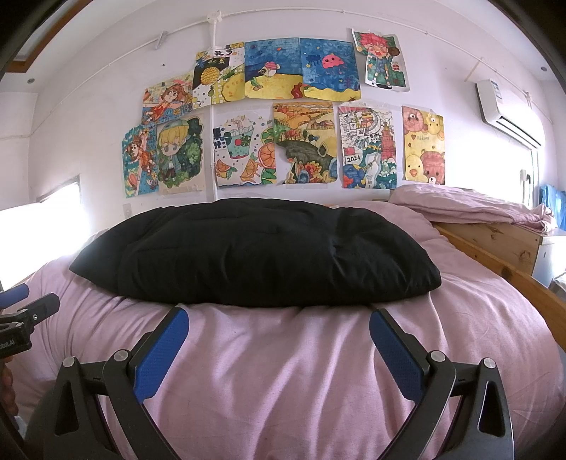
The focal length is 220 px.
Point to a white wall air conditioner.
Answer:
(509,113)

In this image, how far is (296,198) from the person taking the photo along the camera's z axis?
0.883 m

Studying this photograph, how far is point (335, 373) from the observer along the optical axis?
0.134 meters

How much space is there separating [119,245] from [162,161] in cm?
76.0

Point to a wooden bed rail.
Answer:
(510,274)

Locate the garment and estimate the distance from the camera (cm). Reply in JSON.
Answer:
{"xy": [255, 251], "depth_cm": 20.7}

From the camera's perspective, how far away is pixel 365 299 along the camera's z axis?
192 millimetres

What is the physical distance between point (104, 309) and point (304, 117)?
89.3cm

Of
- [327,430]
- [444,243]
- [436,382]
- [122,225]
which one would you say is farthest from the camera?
[444,243]

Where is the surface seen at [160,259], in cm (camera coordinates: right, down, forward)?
(-13.3, 1.6, 21.9)

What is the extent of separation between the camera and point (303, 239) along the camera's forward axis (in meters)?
0.213

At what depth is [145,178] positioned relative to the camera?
2.882ft

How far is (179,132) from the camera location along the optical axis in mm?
811

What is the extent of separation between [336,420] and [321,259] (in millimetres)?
135

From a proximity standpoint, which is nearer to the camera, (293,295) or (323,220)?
(293,295)

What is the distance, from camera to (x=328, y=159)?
82.5 cm

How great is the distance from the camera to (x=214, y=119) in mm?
793

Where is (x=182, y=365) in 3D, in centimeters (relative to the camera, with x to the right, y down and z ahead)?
(-8.1, 9.9, 14.8)

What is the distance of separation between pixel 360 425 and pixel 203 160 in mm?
966

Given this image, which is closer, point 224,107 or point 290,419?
point 290,419
